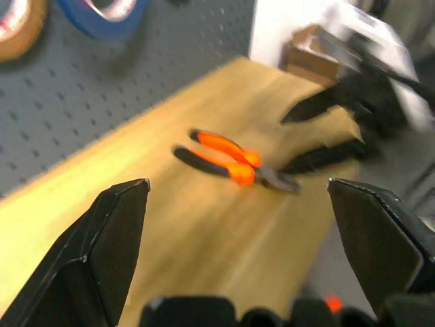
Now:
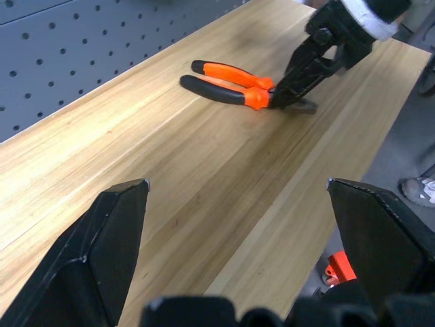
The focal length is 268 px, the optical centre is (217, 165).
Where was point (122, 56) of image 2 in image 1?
[119, 115]
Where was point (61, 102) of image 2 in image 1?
[63, 155]
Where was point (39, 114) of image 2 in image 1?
[43, 168]
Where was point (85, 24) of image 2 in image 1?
[87, 93]
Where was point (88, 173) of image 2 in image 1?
hidden
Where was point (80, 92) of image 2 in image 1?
[80, 146]
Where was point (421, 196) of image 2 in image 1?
hidden
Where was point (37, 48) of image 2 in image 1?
[46, 115]
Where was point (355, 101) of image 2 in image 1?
hidden
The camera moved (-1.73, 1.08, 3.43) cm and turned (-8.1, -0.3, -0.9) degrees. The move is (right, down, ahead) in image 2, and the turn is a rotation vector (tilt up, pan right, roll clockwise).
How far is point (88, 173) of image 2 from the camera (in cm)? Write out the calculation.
Same point in image 1: hidden, so can't triangulate
Depth ≈ 24.6 cm
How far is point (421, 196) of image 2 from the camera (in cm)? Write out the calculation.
Same point in image 1: hidden, so can't triangulate
Depth ≈ 96.5 cm
